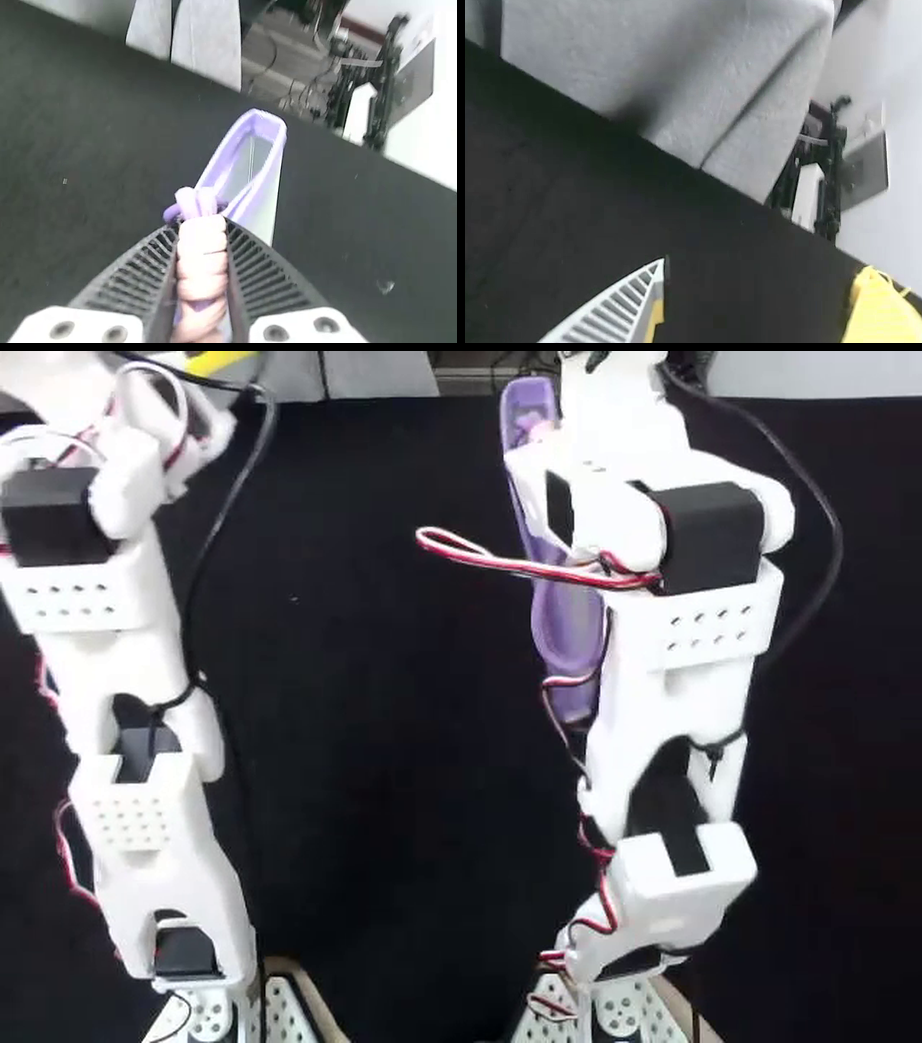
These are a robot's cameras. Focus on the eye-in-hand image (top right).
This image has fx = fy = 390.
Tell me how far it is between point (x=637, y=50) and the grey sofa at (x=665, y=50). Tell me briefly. It's about 1.1 inches.
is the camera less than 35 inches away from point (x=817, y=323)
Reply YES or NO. YES
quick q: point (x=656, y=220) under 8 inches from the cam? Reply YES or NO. NO
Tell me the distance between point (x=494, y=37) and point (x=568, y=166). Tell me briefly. Best guess: 6.2 inches.
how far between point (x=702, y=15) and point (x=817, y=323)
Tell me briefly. About 13.7 inches apart.
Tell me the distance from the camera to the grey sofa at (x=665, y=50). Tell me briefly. Maybe 15.1 inches.
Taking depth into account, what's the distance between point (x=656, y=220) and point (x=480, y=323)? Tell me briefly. approx 7.0 inches
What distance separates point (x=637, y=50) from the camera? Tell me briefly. That's 15.2 inches.
